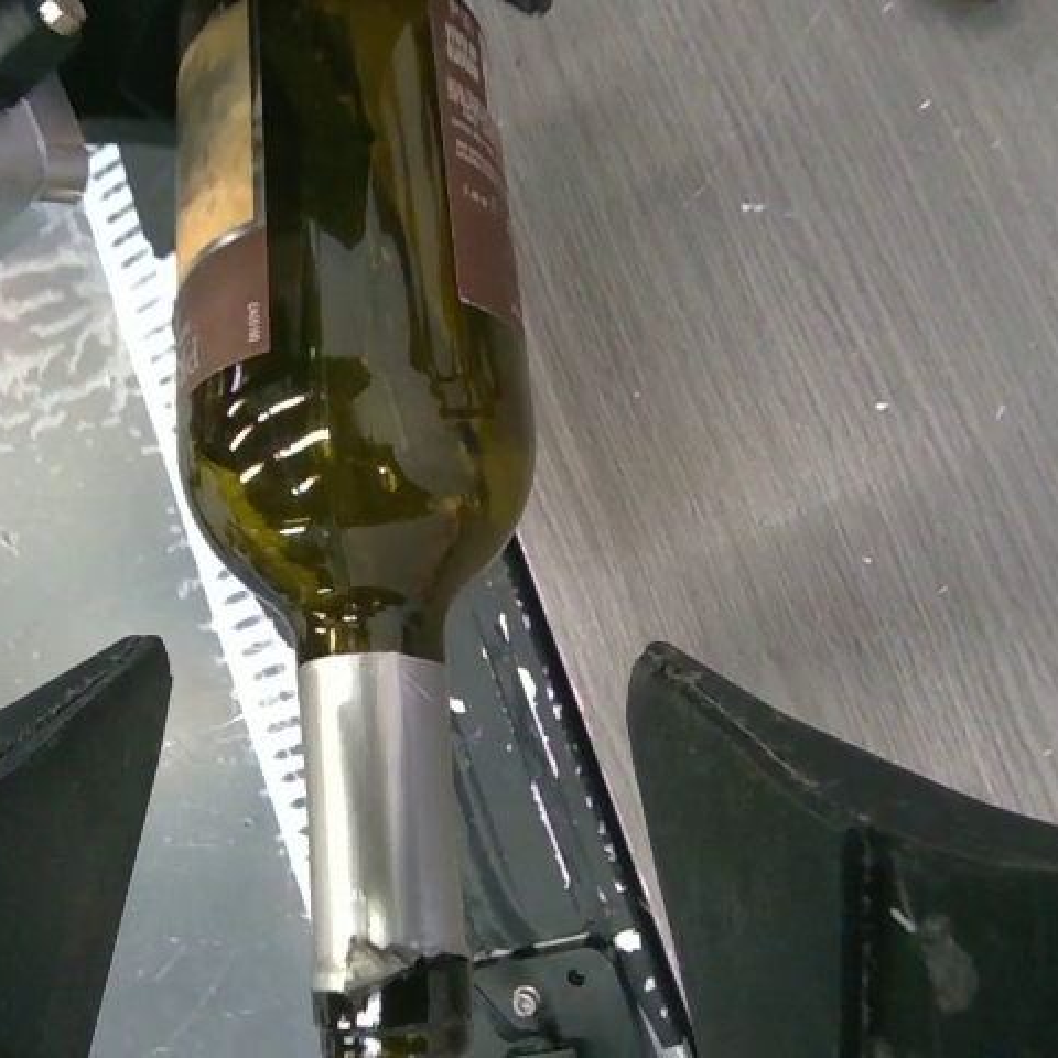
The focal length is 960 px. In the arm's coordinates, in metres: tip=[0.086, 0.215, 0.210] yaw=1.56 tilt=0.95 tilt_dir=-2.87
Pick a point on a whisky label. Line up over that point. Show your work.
Whisky label: at (470, 131)
Going straight down, the gripper lands at: (439, 644)
Offset right in the image ≈ 0.001 m
Offset up in the image ≈ 0.101 m
Image right, in the arm's axes = (cos(yaw), sin(yaw)) = (cos(1.56), sin(1.56)) = (0.011, 1.000)
Image up, in the arm's axes = (-sin(yaw), cos(yaw)) = (-1.000, 0.011)
Move = offset right * image right + offset up * image up = 0.001 * (0.011, 1.000) + 0.101 * (-1.000, 0.011) = (-0.101, 0.002) m
Target = tip + move = (0.086, 0.215) + (-0.101, 0.002) = (-0.015, 0.217) m
Distance to move = sqrt((-0.101)^2 + 0.002^2) = 0.101 m
Lined up already (within 0.02 m)? 0.101 >= 0.02, so no
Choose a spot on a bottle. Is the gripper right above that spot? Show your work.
Bottle: at (347, 303)
Going straight down, the gripper lands at: (439, 644)
Offset right in the image ≈ -0.016 m
Offset up in the image ≈ 0.061 m
Image right, in the arm's axes = (cos(yaw), sin(yaw)) = (cos(1.56), sin(1.56)) = (0.011, 1.000)
Image up, in the arm's axes = (-sin(yaw), cos(yaw)) = (-1.000, 0.011)
Move = offset right * image right + offset up * image up = -0.016 * (0.011, 1.000) + 0.061 * (-1.000, 0.011) = (-0.061, -0.015) m
Target = tip + move = (0.086, 0.215) + (-0.061, -0.015) = (0.025, 0.200) m
Distance to move = sqrt((-0.061)^2 + (-0.015)^2) = 0.063 m
Lined up (within 0.02 m)? 0.063 >= 0.02, so no
